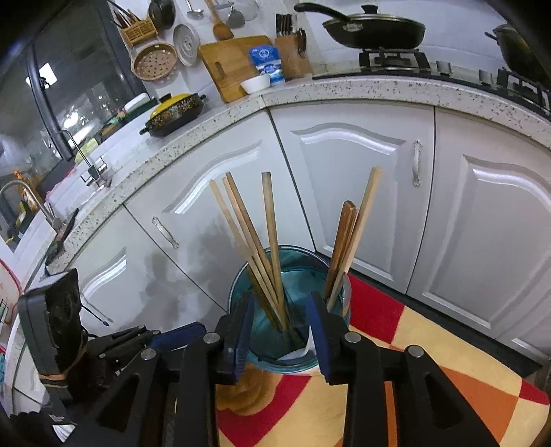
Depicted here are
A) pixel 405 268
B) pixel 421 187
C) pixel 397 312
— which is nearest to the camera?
pixel 397 312

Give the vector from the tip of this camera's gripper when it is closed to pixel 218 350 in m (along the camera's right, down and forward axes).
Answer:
(-0.025, 0.007, -0.053)

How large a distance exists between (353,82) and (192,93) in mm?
842

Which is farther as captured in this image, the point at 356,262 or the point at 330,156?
the point at 356,262

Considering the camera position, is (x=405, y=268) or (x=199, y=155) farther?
(x=405, y=268)

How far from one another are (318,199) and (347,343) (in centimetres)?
66.3

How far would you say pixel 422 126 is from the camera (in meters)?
0.28

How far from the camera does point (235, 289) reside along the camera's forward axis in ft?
0.70

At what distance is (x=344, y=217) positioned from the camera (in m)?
0.14

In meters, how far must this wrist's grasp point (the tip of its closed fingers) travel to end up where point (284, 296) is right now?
0.11

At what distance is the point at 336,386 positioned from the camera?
22.2 cm

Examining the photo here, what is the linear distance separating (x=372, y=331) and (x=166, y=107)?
0.88 meters

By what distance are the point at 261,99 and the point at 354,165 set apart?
309mm

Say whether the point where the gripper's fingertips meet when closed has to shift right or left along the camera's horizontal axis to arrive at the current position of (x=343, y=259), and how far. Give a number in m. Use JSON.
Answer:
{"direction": "right", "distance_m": 0.053}

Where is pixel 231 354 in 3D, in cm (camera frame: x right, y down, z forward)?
(-1.8, 4.3, 7.3)

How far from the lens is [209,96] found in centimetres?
71.1

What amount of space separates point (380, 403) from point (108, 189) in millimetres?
550

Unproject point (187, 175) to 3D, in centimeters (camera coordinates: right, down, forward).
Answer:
(-21.8, -16.5, 45.9)

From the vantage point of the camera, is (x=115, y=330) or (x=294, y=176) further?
(x=294, y=176)

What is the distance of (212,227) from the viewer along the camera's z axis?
0.57m

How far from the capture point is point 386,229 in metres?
0.56

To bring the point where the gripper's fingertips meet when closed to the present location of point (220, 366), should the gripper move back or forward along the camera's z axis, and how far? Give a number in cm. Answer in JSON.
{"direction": "back", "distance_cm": 6.0}

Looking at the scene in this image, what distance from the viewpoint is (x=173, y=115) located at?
1.955 ft

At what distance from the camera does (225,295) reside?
0.69 meters

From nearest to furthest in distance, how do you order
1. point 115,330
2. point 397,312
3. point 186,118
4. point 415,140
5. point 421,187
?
point 397,312, point 415,140, point 421,187, point 115,330, point 186,118

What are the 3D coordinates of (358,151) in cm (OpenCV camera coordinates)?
(19.0, -21.9, 44.2)

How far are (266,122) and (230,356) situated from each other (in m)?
0.62
